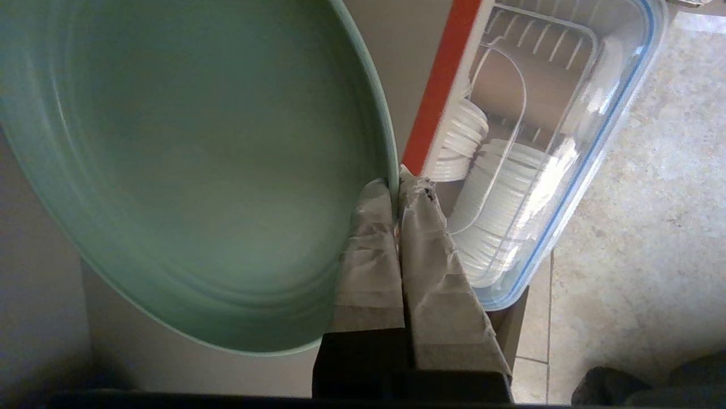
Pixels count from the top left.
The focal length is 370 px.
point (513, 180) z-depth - 33.4 cm.
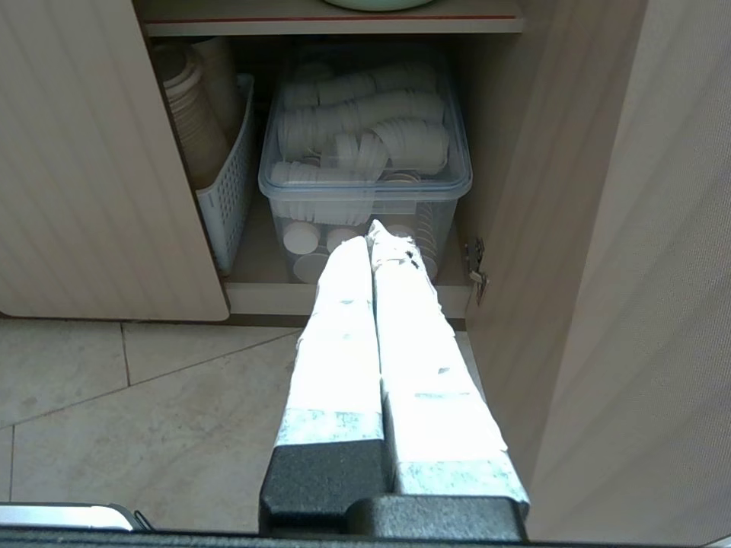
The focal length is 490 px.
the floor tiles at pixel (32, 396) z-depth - 78.8 cm.
